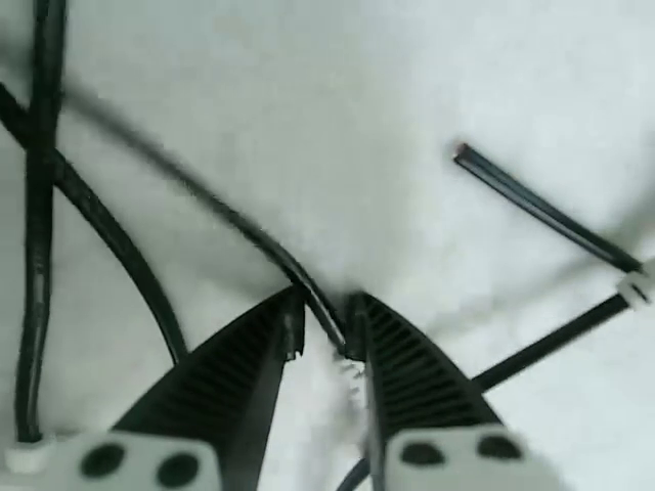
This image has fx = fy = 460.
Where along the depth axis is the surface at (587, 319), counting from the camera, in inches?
5.0 in.
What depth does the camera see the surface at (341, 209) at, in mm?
119 mm.
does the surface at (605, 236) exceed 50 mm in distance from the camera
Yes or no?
Yes.
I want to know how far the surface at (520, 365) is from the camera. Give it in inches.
5.1 in.
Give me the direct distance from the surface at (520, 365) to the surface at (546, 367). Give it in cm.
1.6 cm.
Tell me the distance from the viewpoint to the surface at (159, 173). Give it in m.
0.115 m.
